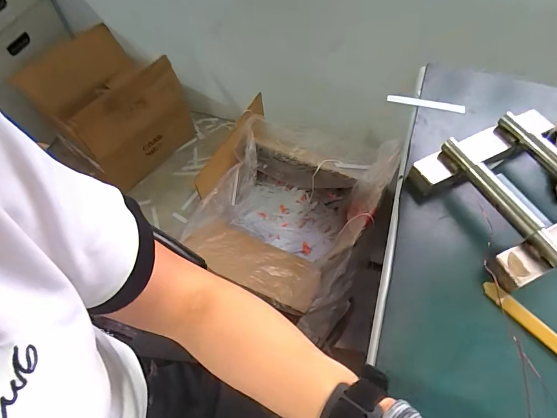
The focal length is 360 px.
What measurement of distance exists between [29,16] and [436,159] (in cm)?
129.5

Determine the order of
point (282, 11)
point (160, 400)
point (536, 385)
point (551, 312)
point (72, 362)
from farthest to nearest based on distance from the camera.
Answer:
point (282, 11), point (160, 400), point (551, 312), point (536, 385), point (72, 362)

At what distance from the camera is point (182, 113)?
1.198 m

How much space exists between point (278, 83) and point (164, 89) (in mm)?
365

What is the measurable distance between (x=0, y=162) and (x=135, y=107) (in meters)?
1.055

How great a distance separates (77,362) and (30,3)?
1.305m

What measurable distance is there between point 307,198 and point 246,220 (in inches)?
7.39

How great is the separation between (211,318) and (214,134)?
1157mm

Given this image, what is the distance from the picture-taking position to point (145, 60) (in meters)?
1.256

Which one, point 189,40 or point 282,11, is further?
point 189,40

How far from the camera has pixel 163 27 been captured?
1200mm

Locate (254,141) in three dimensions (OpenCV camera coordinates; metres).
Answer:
(-0.061, -0.174, 0.922)

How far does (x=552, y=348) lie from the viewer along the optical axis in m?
0.350

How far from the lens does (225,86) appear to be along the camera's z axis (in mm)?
1270

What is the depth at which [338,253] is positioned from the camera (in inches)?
32.07

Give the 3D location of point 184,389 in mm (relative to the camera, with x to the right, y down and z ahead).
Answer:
(-113, 216, 428)

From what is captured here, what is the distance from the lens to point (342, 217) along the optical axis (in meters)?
1.043

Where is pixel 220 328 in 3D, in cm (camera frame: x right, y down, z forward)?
(-5.0, 10.2, 30.5)

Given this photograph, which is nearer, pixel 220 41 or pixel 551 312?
pixel 551 312

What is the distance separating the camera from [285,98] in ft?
4.044

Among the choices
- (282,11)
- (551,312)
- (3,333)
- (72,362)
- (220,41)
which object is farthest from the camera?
(220,41)

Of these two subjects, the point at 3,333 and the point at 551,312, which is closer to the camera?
the point at 3,333

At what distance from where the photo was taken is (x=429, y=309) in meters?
0.395
